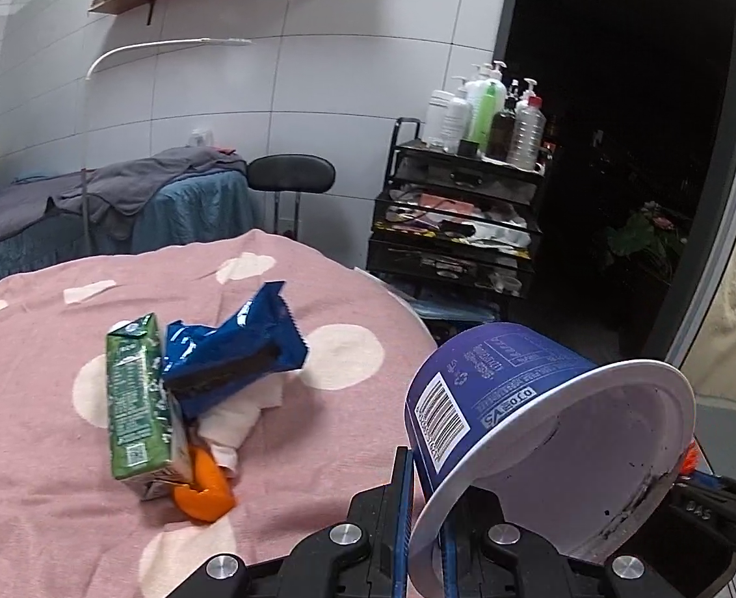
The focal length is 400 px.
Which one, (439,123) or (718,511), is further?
(439,123)

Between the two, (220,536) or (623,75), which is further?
(623,75)

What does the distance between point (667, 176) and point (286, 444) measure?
299.8 centimetres

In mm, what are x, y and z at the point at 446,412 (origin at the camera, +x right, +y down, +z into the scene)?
(20, 28, 96)

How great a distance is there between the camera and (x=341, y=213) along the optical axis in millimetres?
1439

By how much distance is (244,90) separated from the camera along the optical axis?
1319 mm

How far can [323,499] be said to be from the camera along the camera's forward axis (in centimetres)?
17.0

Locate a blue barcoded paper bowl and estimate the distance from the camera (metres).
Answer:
(489, 395), 0.088 metres

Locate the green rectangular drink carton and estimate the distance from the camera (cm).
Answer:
(136,401), 21.5 cm

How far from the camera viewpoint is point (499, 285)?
766mm

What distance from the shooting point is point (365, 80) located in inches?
48.51

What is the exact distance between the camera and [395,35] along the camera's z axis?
44.99 inches

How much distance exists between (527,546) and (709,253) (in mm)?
1682

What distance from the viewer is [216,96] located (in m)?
1.344

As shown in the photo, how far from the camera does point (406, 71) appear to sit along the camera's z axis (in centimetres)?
119.1

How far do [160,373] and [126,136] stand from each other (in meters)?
1.776

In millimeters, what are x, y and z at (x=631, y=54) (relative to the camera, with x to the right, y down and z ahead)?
(1550, -1655, 1771)

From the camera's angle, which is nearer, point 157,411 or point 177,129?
point 157,411

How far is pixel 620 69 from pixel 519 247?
2.187 meters
